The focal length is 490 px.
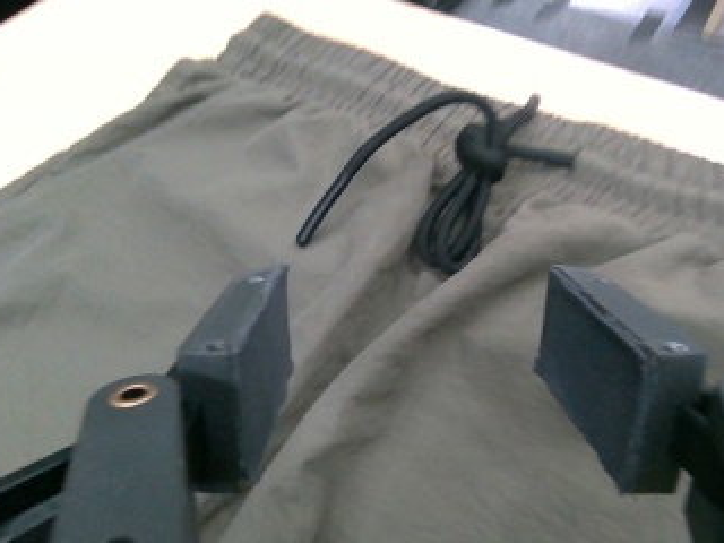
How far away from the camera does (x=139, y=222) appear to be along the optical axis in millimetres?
238

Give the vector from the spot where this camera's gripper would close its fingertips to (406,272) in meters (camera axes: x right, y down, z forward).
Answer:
(0.005, -0.006, 0.082)

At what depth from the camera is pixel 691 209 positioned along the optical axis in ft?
0.632

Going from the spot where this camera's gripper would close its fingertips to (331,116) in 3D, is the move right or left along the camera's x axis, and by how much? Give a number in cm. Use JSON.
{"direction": "left", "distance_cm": 2.7}

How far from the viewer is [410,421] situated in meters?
0.169

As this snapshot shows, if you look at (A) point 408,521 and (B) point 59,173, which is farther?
(B) point 59,173

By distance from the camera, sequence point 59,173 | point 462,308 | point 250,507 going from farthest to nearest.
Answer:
point 59,173 → point 462,308 → point 250,507

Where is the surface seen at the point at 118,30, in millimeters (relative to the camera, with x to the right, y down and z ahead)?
(-169, -168, 346)

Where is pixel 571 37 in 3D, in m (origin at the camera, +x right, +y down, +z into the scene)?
(0.540, -0.604, 1.243)

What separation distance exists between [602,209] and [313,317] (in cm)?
12.5

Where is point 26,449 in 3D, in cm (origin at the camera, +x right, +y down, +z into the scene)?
(-12.8, 6.8, 19.0)

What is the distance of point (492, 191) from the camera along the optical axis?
21.1 centimetres

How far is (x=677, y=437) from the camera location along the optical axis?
6.9cm

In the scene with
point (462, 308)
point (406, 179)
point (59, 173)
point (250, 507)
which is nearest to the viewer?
point (250, 507)

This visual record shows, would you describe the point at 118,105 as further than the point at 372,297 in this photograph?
Yes

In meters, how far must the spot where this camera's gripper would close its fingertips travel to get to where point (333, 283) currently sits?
0.079

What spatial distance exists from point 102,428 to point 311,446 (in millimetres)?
101

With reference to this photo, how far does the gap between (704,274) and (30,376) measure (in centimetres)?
26.8

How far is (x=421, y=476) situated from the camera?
0.526ft

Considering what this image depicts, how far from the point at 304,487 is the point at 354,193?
120 millimetres

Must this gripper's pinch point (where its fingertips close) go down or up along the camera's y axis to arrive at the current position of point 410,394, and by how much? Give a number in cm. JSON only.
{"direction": "down", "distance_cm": 3.7}

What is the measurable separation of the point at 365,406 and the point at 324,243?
0.073 m

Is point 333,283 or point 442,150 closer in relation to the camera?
point 333,283

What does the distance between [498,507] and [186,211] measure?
0.181 meters

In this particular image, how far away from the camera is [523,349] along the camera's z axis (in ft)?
0.561

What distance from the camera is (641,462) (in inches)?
2.80

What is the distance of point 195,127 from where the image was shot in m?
0.261
